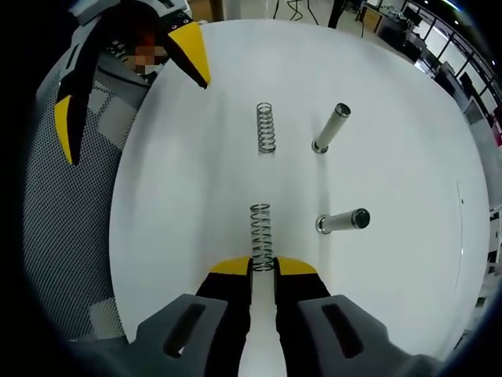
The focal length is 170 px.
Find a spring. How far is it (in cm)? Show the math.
Position in the image: (260, 228)
Opposite edges: (251, 237), (272, 237)
Span in pixels = 272 - 251 = 21 px
True span ≈ 1.6 cm
Distance = focal length · true span / span in pixels = 170 · 1.6 / 21 = 13.0 cm
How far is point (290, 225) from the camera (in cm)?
13.1
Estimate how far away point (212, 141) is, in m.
0.153
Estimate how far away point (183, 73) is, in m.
0.190
